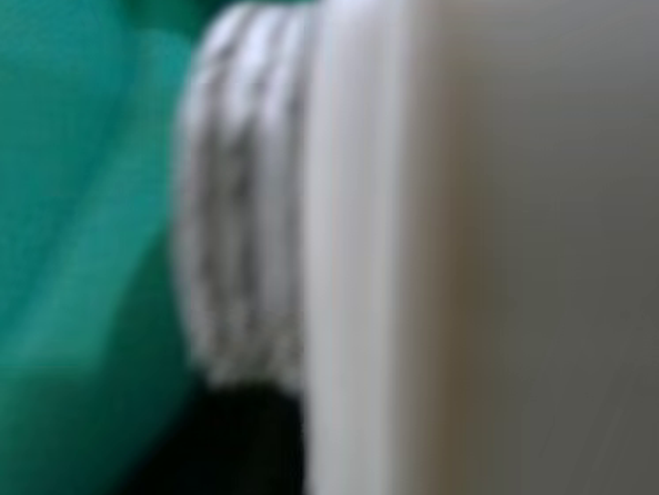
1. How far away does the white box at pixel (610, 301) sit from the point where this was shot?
4.8 centimeters
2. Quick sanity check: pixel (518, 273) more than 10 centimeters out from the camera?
Nope
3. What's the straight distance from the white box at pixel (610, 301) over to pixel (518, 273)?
0.7 centimeters
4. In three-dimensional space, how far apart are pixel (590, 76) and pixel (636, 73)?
0.4 centimeters
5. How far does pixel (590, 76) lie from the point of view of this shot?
5.0 centimeters
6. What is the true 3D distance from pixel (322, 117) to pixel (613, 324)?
3.1 centimeters
